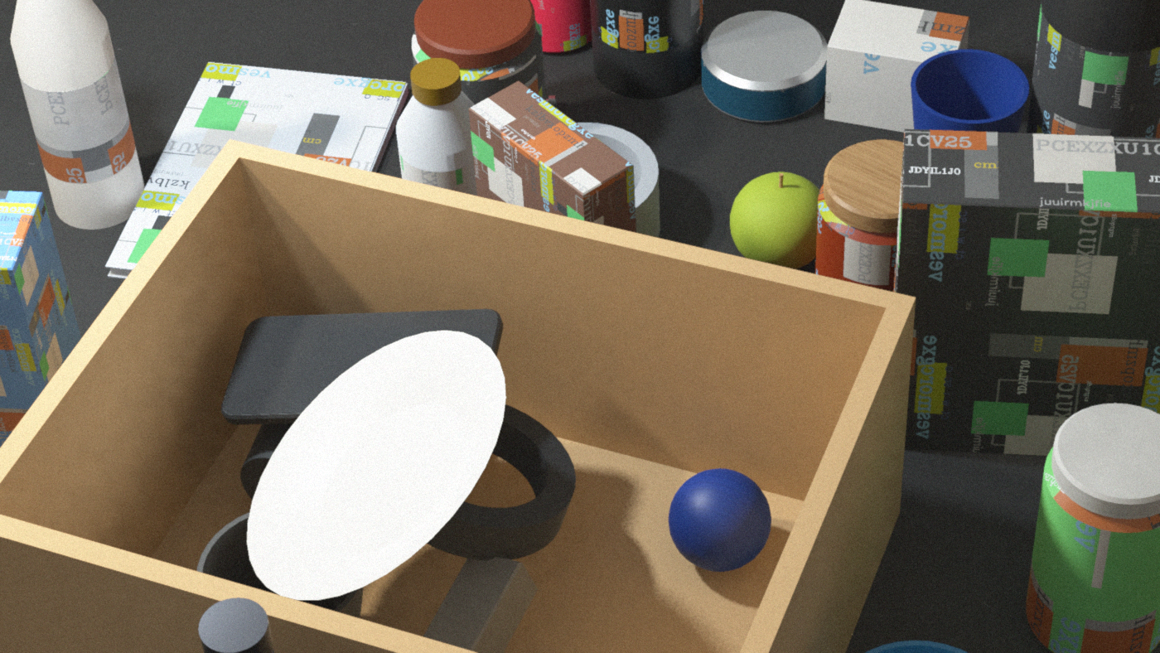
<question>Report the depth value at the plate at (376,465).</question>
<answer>1.27 m.</answer>
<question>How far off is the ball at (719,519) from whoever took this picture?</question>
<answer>1.31 m.</answer>
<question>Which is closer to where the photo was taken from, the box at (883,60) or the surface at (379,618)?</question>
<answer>The surface at (379,618).</answer>
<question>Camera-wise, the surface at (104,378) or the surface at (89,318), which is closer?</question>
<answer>The surface at (104,378).</answer>
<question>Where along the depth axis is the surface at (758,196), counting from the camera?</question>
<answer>1.49 m.</answer>
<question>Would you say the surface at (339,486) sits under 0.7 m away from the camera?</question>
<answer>No.</answer>
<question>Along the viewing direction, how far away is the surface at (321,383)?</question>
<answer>1.33 m.</answer>
